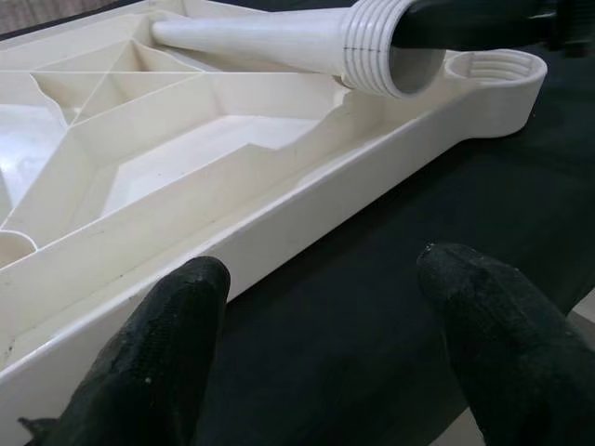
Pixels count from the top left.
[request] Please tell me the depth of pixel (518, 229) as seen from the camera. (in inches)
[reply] roughly 6.9 inches
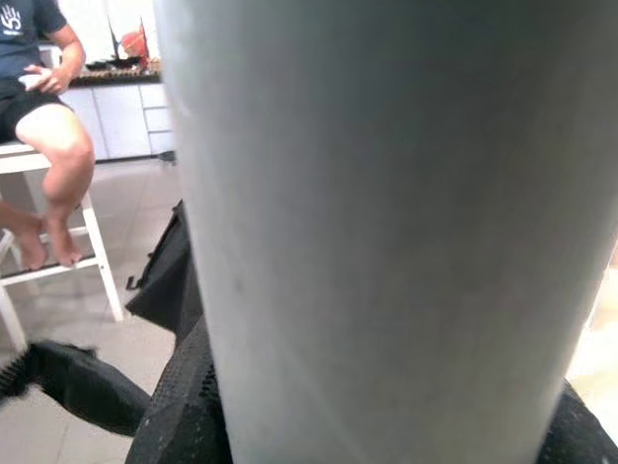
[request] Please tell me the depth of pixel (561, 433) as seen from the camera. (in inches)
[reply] roughly 2.6 inches
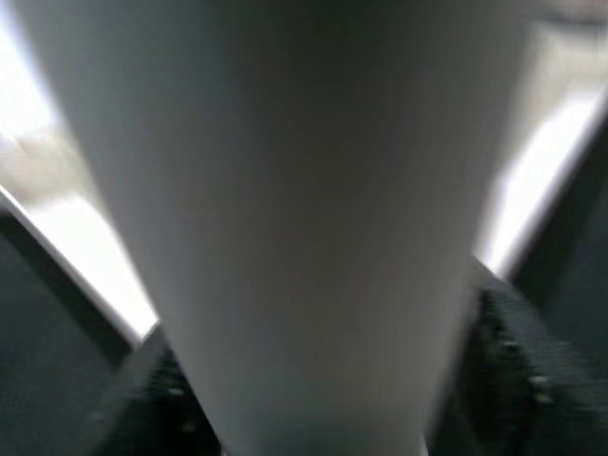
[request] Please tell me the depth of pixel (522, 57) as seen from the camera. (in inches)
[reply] roughly 1.7 inches
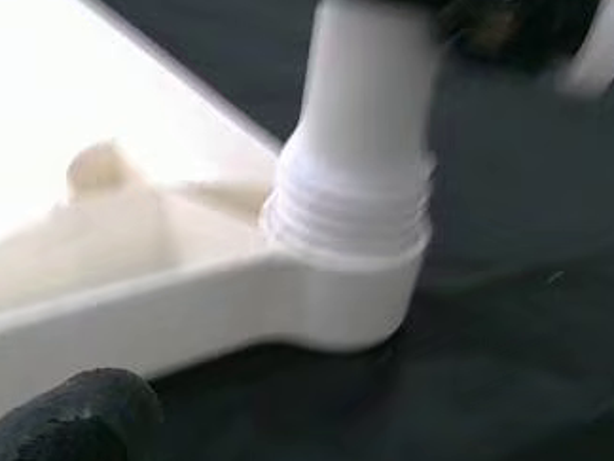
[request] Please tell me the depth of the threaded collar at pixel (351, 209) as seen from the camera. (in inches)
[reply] roughly 9.5 inches
